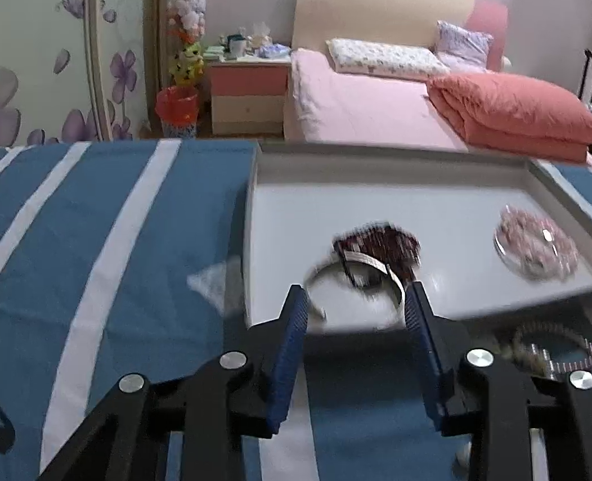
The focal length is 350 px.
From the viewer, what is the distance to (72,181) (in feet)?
1.056

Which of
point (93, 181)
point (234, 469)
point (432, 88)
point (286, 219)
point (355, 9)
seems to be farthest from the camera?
point (355, 9)

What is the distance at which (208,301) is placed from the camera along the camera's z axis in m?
0.227

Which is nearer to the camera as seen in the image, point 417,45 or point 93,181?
point 93,181

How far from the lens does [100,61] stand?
1185mm

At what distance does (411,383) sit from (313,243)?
131 mm

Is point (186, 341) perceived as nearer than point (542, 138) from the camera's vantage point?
Yes

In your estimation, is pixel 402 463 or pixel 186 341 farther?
pixel 186 341

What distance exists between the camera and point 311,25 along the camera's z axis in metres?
1.826

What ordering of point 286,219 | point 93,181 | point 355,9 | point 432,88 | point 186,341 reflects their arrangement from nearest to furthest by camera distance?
point 186,341 → point 286,219 → point 93,181 → point 432,88 → point 355,9

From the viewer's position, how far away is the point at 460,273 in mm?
252

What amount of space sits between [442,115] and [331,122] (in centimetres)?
54.3

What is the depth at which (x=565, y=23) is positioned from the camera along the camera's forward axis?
5.757 feet

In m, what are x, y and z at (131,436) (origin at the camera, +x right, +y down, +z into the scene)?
(-0.035, 0.040, 0.057)

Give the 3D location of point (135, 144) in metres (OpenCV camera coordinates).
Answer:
(-0.201, -0.110, 0.385)

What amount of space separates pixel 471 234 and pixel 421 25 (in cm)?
215.1

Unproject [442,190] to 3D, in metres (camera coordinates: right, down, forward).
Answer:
(0.152, -0.051, 0.338)

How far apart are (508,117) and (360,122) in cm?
55.8

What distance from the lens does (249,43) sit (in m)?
1.807

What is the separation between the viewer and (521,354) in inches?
7.31

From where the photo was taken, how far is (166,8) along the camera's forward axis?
164.0 cm

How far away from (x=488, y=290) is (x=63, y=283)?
12.92 inches

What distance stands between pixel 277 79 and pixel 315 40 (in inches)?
16.23
